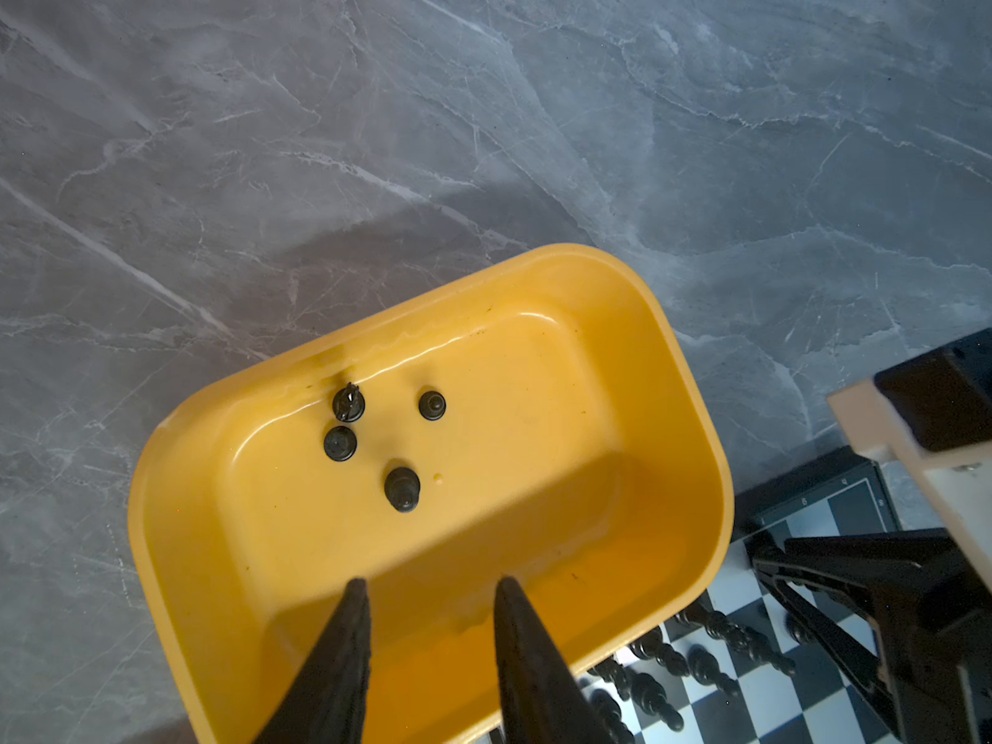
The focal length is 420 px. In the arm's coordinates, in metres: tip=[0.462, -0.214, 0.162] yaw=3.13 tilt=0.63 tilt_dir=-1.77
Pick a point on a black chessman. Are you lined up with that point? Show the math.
Black chessman: at (703, 662)
Going straight down, the gripper lands at: (398, 506)
Error right in the picture ≈ 0.168 m
Error up in the picture ≈ -0.081 m
Picture right, in the arm's axes = (cos(yaw), sin(yaw)) = (cos(3.13), sin(3.13)) = (-1.000, 0.012)
Picture up, in the arm's axes = (-sin(yaw), cos(yaw)) = (-0.012, -1.000)
Move = error right * picture right + error up * picture up = 0.168 * (-1.000, 0.012) + (-0.081) * (-0.012, -1.000) = (-0.167, 0.083) m
New position = tip + move = (0.462, -0.214) + (-0.167, 0.083) = (0.295, -0.131) m
Length of the move = sqrt((-0.167)^2 + 0.083^2) = 0.186 m
Lined up (within 0.02 m)? 0.186 >= 0.02, so no
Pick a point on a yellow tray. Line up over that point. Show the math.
Yellow tray: at (570, 460)
Going straight down, the gripper lands at: (398, 506)
Error right in the picture ≈ 0.103 m
Error up in the picture ≈ 0.020 m
Picture right, in the arm's axes = (cos(yaw), sin(yaw)) = (cos(3.13), sin(3.13)) = (-1.000, 0.012)
Picture up, in the arm's axes = (-sin(yaw), cos(yaw)) = (-0.012, -1.000)
Move = error right * picture right + error up * picture up = 0.103 * (-1.000, 0.012) + 0.020 * (-0.012, -1.000) = (-0.103, -0.019) m
New position = tip + move = (0.462, -0.214) + (-0.103, -0.019) = (0.359, -0.233) m
Length of the move = sqrt((-0.103)^2 + (-0.019)^2) = 0.105 m
Lined up to begin with (within 0.02 m)? 0.105 >= 0.02, so no
